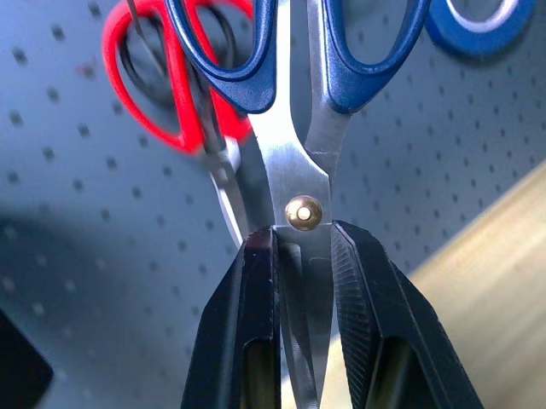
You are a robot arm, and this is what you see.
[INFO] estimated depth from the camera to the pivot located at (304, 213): 94 mm
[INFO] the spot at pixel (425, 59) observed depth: 262 mm
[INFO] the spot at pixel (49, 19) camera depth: 189 mm
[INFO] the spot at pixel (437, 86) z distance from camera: 273 mm
